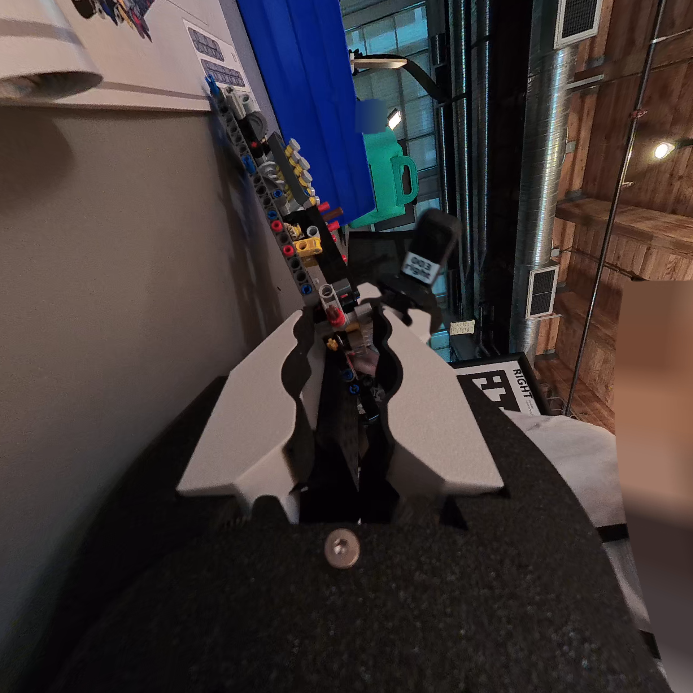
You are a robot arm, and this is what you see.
<question>What's the camera depth reading for the spot at pixel 412,292 in meters?</question>
<answer>0.32 metres</answer>
<question>If I'm looking through this camera, how far away is the spot at pixel 515,290 in meters?</question>
<answer>4.04 metres</answer>
<question>whether the spot at pixel 549,310 is farther from the viewer than the spot at pixel 258,75</question>
<answer>yes</answer>
<question>What's the z-distance of the spot at pixel 539,240 from the camera in meters?</question>
<answer>3.44 metres</answer>
<question>How far is the spot at pixel 135,373 from where the picture was taken in meters?</question>
<answer>0.10 metres</answer>
<question>Under 3.3 metres from the camera, the spot at pixel 370,272?</question>
<answer>yes</answer>
<question>How distant is the spot at pixel 370,272 from the spot at pixel 549,310 in meters?</question>
<answer>3.52 metres</answer>
